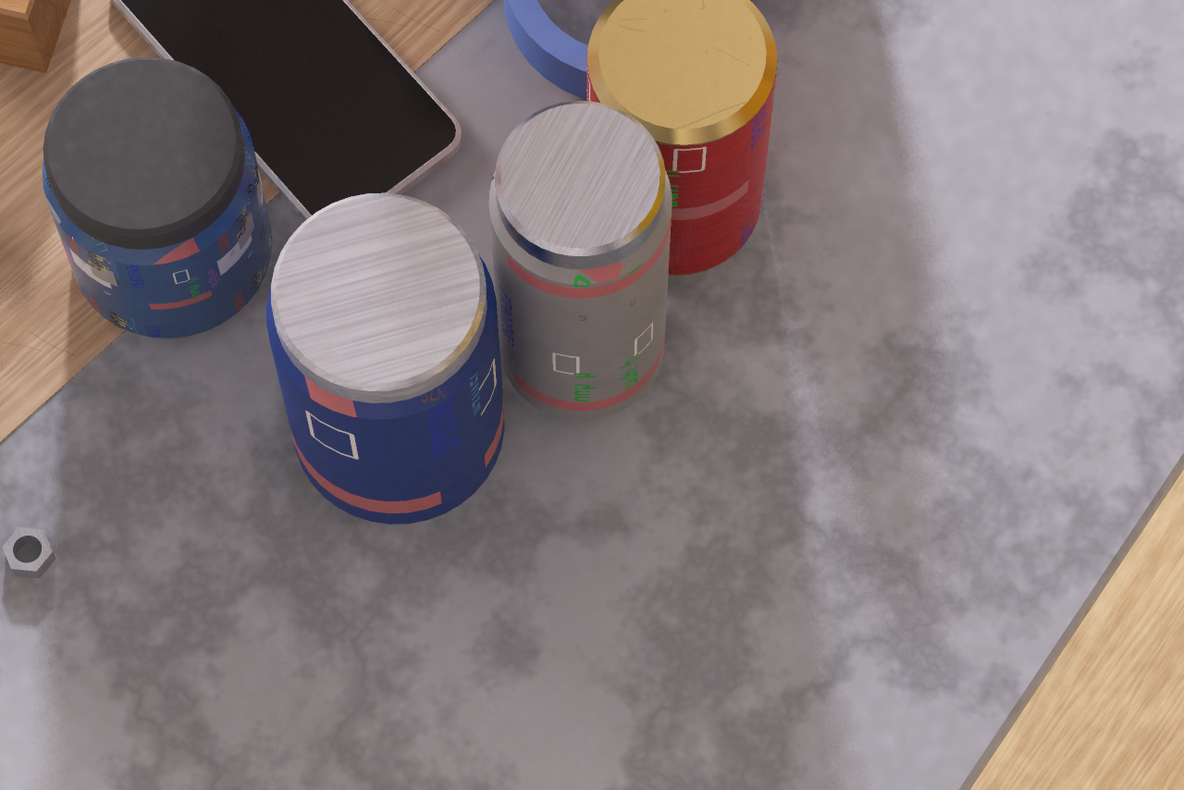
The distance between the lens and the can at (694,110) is 1.2 meters.
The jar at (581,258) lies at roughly 1.1 meters from the camera.
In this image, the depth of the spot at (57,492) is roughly 1.2 meters.
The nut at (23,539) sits 1.2 meters from the camera.
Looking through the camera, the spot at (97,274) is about 1.2 meters away.
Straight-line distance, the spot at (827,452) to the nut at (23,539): 0.3 meters.
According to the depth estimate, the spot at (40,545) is 1.2 meters from the camera.
